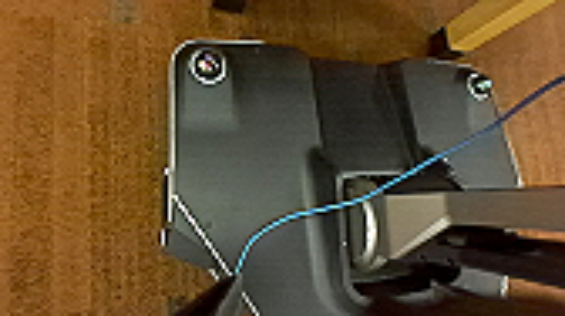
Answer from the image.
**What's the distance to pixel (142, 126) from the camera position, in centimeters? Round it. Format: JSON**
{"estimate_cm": 69}

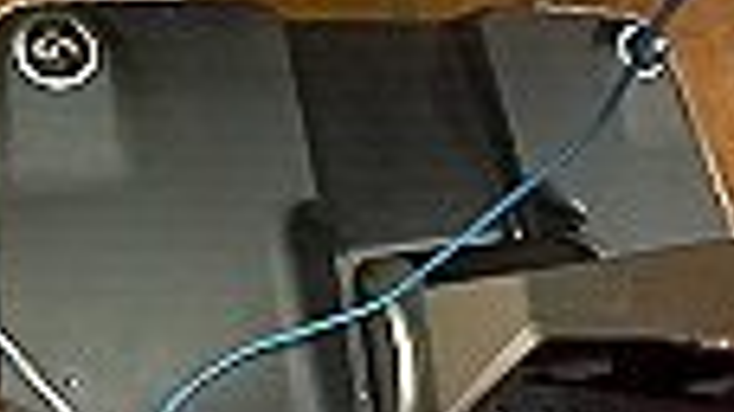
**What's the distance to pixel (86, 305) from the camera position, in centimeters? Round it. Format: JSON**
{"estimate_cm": 37}

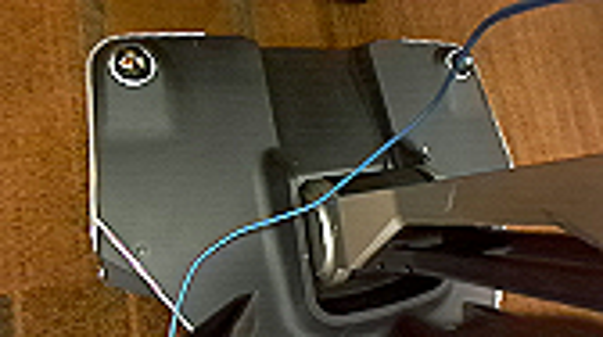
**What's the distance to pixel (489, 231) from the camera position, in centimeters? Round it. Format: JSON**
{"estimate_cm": 28}

